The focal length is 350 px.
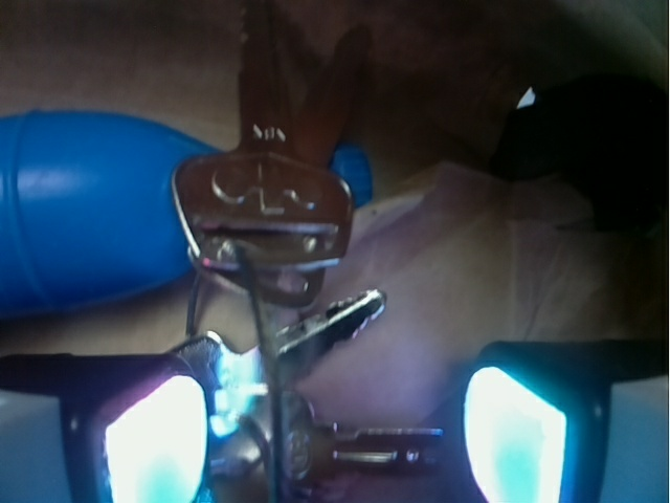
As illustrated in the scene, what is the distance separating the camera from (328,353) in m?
0.071

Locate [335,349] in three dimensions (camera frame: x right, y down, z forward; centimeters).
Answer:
(0.4, 1.9, 7.2)

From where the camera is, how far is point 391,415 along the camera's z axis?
7.1cm

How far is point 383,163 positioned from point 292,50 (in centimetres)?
3.2

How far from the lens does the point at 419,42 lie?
0.245ft

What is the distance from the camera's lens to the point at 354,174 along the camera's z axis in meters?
0.064

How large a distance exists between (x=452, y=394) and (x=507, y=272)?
0.099 feet

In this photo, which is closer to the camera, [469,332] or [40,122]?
[40,122]

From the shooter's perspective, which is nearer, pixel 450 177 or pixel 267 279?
pixel 267 279

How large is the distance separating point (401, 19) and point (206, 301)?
7.3 centimetres

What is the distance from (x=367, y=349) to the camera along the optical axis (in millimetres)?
73

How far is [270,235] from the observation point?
0.058 meters

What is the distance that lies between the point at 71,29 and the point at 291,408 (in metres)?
0.097

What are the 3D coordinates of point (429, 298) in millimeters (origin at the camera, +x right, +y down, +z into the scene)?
(25, 9, 77)

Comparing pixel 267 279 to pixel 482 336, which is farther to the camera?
pixel 482 336

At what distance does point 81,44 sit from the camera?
7.2cm

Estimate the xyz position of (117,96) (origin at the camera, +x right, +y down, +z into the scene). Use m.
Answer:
(-0.044, -0.035, 0.073)

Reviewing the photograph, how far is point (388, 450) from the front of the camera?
0.070 meters

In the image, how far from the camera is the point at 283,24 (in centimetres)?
7.3

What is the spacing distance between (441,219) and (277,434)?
0.059 meters

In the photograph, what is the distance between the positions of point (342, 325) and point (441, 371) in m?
0.025
